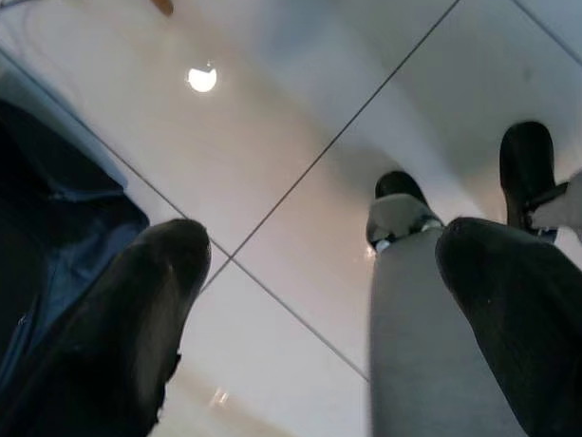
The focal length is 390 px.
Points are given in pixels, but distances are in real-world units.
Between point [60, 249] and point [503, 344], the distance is 21.4 inches.
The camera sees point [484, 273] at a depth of 3.2 inches.
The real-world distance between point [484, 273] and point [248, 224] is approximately 23.2 inches.
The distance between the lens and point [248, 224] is 26.0 inches.
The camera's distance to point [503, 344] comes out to 3.0 inches.
